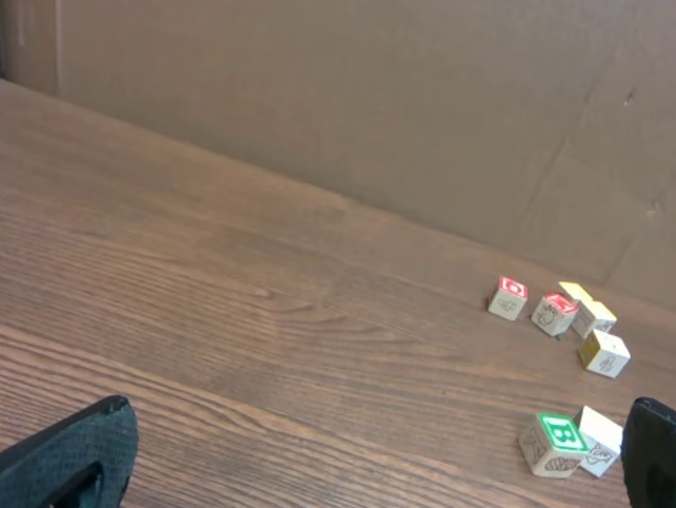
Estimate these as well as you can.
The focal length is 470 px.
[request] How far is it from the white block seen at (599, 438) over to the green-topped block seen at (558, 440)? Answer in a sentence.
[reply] The estimated distance from the green-topped block seen at (558, 440) to the white block seen at (599, 438) is 3.8 cm.
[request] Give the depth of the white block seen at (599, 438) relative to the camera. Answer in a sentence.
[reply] By my estimate, the white block seen at (599, 438) is 32.5 cm from the camera.
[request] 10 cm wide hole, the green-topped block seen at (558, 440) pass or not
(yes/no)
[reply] Yes.
